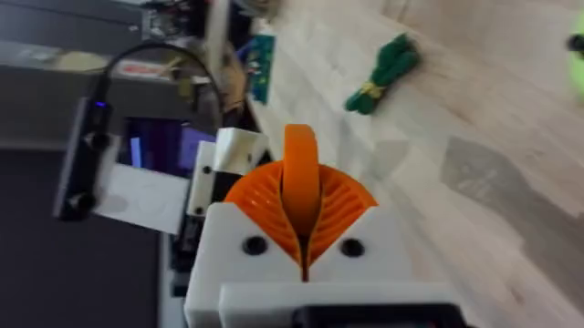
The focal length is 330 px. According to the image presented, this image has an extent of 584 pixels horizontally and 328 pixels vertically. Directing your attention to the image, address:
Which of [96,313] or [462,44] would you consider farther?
[96,313]

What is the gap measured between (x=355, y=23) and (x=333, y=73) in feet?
0.249

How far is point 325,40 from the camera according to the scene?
0.511 meters

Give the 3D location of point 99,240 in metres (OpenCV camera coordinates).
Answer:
(-1.206, 0.497, 2.044)

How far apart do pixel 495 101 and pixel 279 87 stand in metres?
0.515

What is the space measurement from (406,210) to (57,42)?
5.149 metres

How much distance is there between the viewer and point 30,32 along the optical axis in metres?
4.046

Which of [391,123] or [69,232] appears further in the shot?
[69,232]

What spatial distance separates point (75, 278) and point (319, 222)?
6.892 feet

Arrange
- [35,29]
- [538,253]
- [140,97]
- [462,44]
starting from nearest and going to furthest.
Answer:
[538,253] < [462,44] < [140,97] < [35,29]

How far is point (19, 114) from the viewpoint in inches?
114.51

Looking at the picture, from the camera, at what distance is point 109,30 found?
432.0 cm

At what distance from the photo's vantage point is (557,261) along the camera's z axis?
19.7 centimetres

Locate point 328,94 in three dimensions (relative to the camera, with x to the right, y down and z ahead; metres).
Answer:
(0.047, -0.096, 0.493)

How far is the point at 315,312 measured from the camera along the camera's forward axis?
106 mm

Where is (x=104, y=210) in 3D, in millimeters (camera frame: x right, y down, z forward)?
(-189, 50, 329)

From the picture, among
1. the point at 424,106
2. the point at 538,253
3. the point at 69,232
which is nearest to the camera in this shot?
the point at 538,253

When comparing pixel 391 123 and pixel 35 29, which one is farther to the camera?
pixel 35 29

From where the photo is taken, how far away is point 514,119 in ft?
0.745

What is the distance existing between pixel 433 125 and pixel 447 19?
0.091 meters

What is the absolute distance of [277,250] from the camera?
0.139 m

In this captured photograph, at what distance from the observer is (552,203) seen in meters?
0.201

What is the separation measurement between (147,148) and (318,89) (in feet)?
5.729
